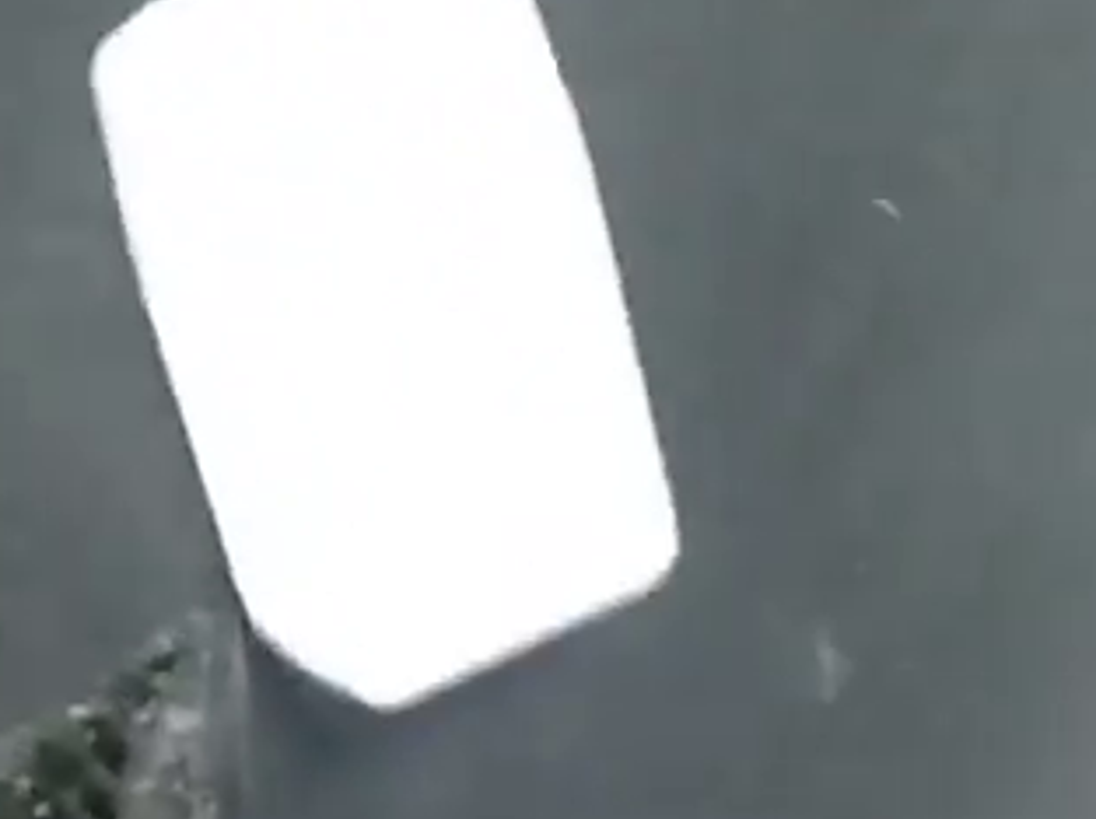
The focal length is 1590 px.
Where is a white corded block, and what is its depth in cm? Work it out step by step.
Pixel: (383, 302)
Edge pixels: (121, 218), (564, 87)
Span in the image = sqrt((564 - 121)**2 + (218 - 87)**2) = 462 px
True span ~ 3.8 cm
Depth = focal length * true span / span in the image = 1590 * 3.8 / 462 = 13.1 cm
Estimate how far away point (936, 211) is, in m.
0.154
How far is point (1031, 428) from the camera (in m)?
0.167
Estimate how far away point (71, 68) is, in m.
0.115
